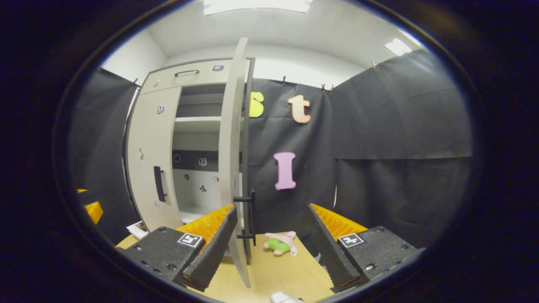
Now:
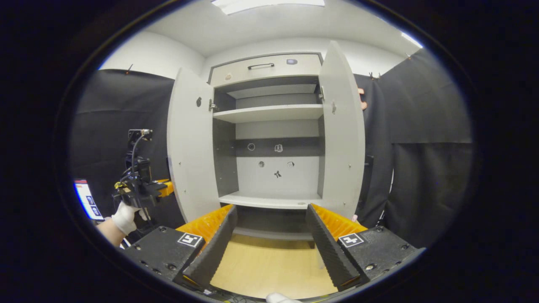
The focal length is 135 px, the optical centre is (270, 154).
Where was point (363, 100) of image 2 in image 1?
[307, 113]
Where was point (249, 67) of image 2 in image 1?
[176, 74]
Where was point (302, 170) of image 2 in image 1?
[226, 185]
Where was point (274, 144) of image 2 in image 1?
[198, 157]
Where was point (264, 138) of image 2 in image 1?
[188, 150]
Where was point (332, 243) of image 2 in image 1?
on the gripper
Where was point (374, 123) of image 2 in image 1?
[316, 137]
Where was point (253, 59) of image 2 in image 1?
[185, 65]
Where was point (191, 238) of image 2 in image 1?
on the gripper
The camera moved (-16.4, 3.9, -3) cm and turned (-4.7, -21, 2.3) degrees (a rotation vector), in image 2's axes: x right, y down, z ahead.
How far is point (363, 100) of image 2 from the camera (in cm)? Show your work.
In image 1: (307, 113)
Lens distortion: too large to triangulate
Estimated depth ≈ 90.9 cm
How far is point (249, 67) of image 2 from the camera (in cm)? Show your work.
In image 1: (176, 74)
Lens distortion: too large to triangulate
Estimated depth ≈ 48.1 cm
